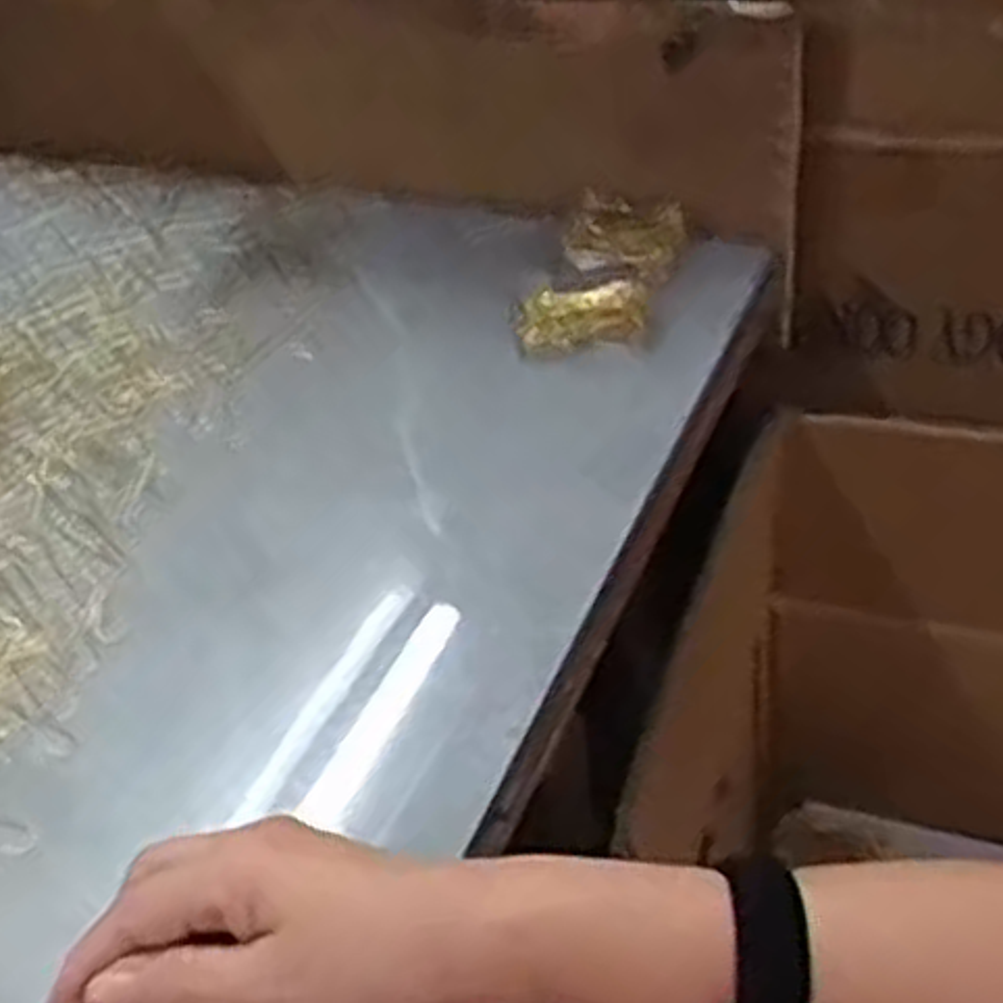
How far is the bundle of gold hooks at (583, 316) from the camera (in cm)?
74.2
